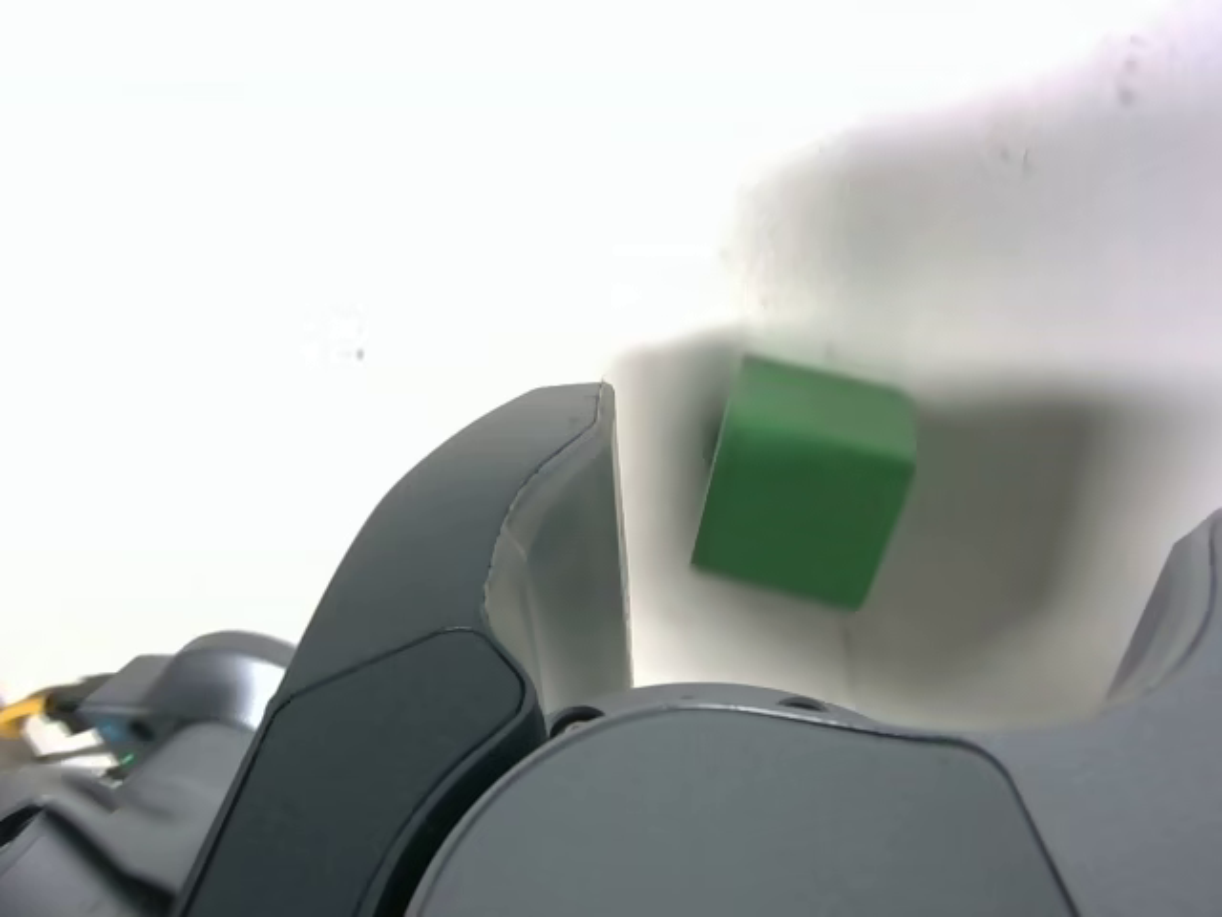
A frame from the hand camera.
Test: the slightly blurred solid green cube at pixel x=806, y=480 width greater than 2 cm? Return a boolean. True
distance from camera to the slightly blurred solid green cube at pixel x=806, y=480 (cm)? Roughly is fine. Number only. 15
